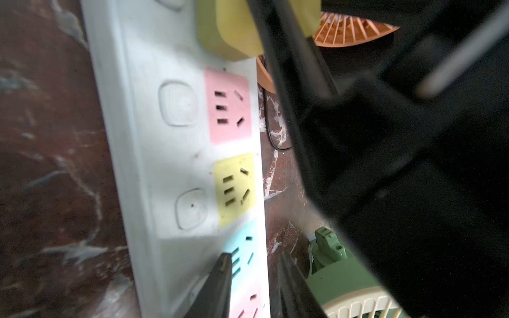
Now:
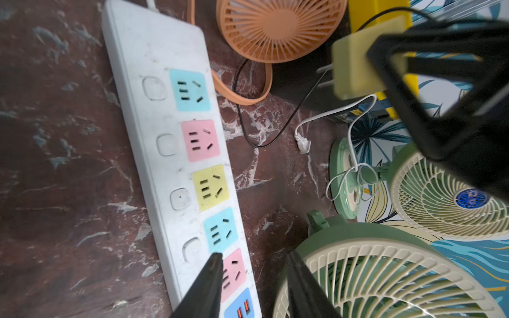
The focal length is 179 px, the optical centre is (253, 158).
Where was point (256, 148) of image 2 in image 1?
[276, 150]
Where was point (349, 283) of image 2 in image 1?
out of view
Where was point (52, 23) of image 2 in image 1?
out of view
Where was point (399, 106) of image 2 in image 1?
moved
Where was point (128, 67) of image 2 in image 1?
out of view
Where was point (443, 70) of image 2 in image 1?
moved
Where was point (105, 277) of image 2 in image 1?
out of view
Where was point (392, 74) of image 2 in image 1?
moved
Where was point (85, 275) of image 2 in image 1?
out of view
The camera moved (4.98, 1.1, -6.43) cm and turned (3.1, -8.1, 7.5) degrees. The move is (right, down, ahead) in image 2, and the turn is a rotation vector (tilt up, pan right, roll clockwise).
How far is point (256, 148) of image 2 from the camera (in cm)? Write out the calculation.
In image 1: (276, 150)
Lens distortion: small
Without the rotation = (276, 150) rotated by (-3.1, 8.1, -7.5) degrees = (302, 155)
Shift in x = 302 − 256 = 46 px
Pixels from centre = 302 − 253 = 49 px
Depth = (focal length × move right − pixels from centre × move ahead) ÷ shift = (179 × 4.98 − 49 × (-6.43)) ÷ 46 = (891.42 − (-315.07)) ÷ 46 = 1206.49 ÷ 46 = 26.2 cm
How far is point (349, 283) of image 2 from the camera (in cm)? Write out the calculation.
In image 1: out of view, so can't triangulate
Estimated depth ≈ 19.1 cm
